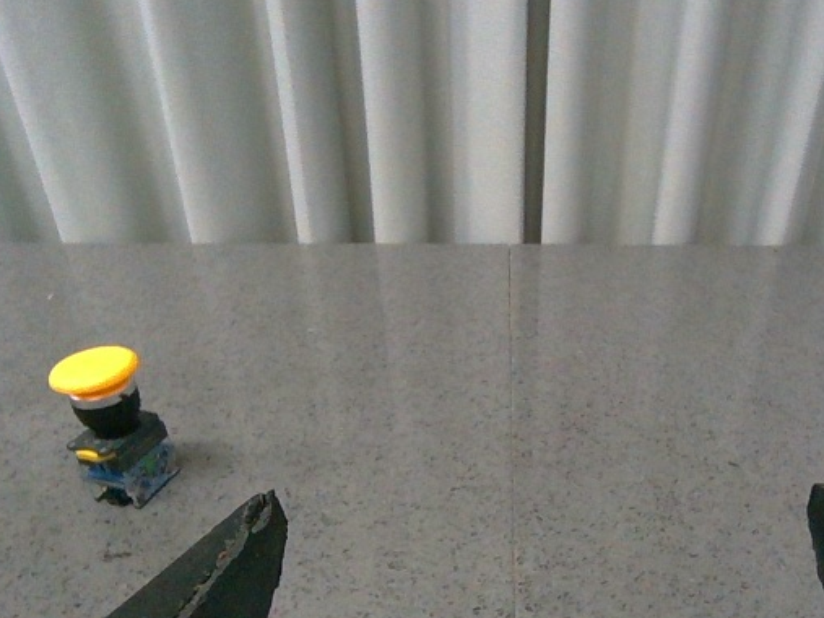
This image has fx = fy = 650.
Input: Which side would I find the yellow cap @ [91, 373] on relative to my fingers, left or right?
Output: left
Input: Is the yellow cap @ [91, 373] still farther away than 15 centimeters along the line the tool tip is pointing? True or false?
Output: True
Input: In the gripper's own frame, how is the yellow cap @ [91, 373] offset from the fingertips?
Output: 18.8 centimeters left, then 8.6 centimeters down, then 18.3 centimeters forward
